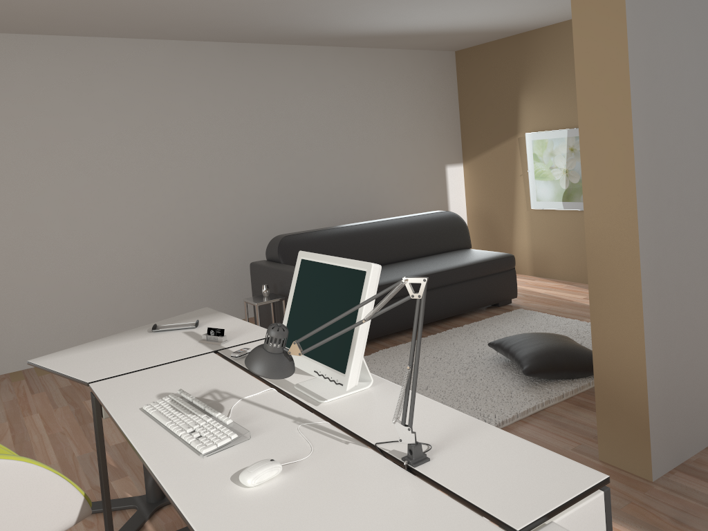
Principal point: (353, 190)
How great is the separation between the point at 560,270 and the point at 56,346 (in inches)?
189

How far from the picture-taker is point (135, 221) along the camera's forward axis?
5260 millimetres

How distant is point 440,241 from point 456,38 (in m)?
2.23

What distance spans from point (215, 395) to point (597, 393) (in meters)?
1.71

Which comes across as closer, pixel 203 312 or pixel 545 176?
pixel 203 312

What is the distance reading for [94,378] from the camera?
2304 millimetres

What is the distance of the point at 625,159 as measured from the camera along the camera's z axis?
2.50m

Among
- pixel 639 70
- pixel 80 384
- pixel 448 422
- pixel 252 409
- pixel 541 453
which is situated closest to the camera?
pixel 541 453

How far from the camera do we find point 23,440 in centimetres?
346

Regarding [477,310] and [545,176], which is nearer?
[477,310]

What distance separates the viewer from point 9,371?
4.73m

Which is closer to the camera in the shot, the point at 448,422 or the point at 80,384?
the point at 448,422

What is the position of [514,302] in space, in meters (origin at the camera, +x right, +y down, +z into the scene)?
(1.48, 1.04, 5.62)

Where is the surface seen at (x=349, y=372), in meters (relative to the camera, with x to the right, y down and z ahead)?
(-0.01, 0.53, 1.78)

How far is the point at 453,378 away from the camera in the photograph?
3775mm

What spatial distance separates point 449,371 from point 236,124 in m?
3.11

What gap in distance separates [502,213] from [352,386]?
5.44m

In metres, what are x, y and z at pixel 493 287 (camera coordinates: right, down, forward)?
(1.23, 0.86, 5.38)

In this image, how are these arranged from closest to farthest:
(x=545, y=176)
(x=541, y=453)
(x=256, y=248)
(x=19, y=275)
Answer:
1. (x=541, y=453)
2. (x=19, y=275)
3. (x=256, y=248)
4. (x=545, y=176)

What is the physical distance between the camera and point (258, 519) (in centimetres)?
130

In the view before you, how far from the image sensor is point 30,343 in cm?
481

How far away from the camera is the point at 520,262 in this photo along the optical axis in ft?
22.3

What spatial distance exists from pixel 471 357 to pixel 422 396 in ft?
7.82
